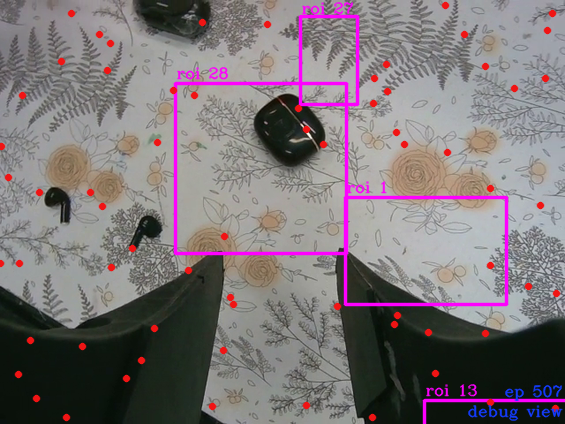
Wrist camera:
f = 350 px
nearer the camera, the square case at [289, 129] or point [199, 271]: Point [199, 271]
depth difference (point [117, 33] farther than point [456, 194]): 0.045 m
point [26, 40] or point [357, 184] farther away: Point [26, 40]
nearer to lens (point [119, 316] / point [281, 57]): Point [119, 316]
